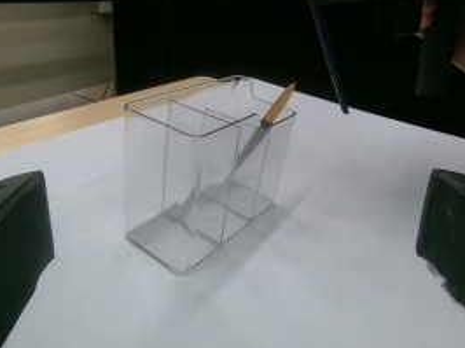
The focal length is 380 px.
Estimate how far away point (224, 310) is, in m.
0.23
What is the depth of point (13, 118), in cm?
163.4
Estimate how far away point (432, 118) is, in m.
1.07
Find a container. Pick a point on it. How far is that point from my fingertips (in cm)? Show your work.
Where the fingertips would meet: pixel (228, 184), depth ≈ 11.4 cm
Container: pixel (201, 177), depth ≈ 22.0 cm
Ahead = object depth - fingertip depth = 22.0 - 11.4 = 10.6 cm
Right of the fingertips ≈ -0.6 cm
Down from the fingertips ≈ 0.3 cm
Total distance = √(ahead² + right² + down²) = √(10.6² + (-0.6)² + 0.3²) = 10.6 cm
